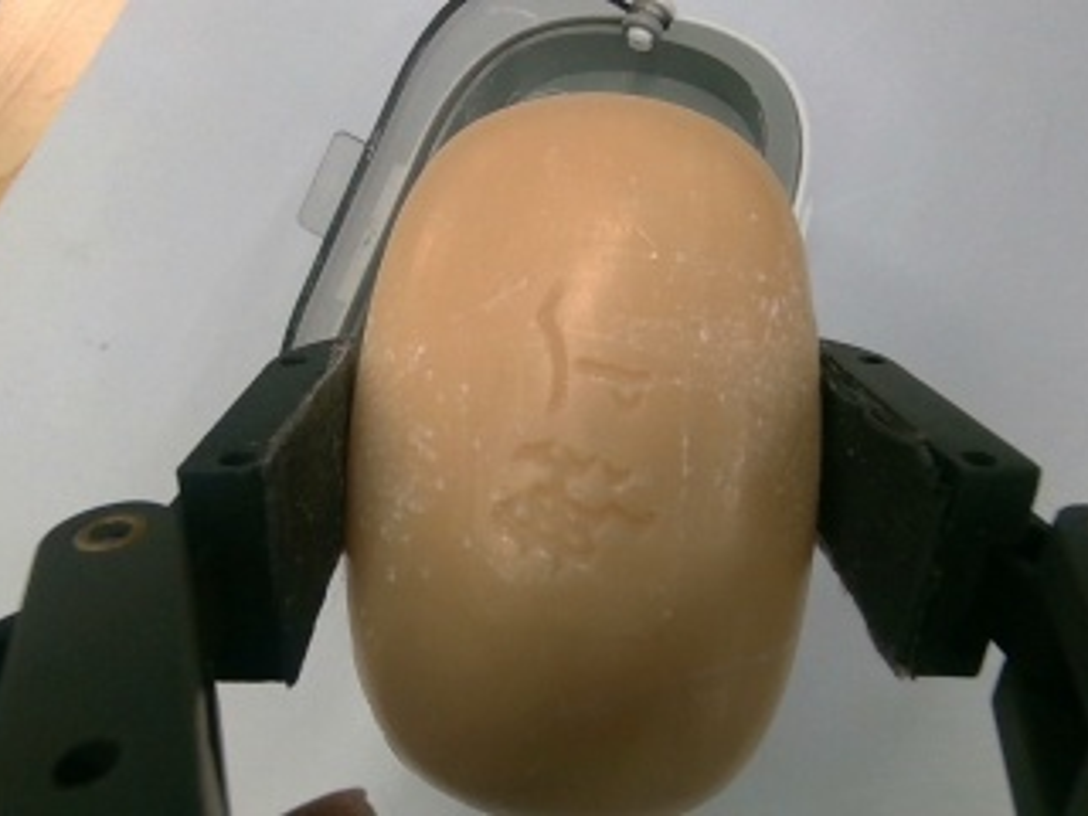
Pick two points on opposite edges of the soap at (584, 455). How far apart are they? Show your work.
Real size ~ 5.7 cm
Opposite edges: (351, 455), (817, 455)
Apparent size = 817 - 351 = 466 px
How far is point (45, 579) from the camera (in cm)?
6.5
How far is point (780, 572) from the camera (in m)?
0.09
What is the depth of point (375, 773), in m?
0.20
